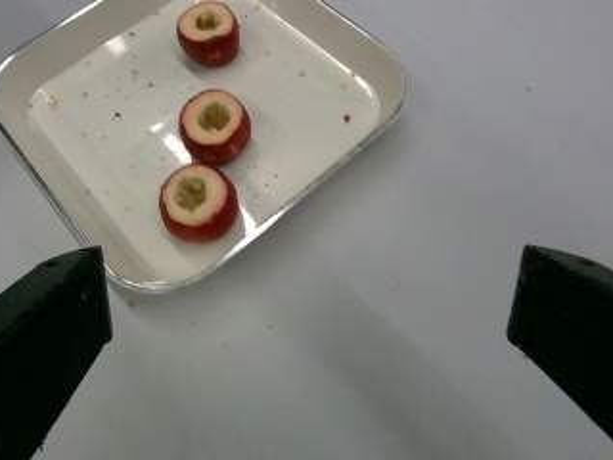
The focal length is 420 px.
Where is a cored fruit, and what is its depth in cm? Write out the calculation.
Pixel: (215, 119)
Opposite edges: (189, 102), (239, 152)
Size in the image = √((239 - 189)² + (152 - 102)²) = 71 px
Actual size ≈ 2.9 cm
Depth = focal length · actual size / size in the image = 420 · 2.9 / 71 = 17.2 cm
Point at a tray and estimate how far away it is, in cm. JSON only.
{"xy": [90, 89], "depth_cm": 20.6}
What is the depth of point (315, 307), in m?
0.16
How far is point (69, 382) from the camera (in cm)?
7.5
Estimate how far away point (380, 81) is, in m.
0.19
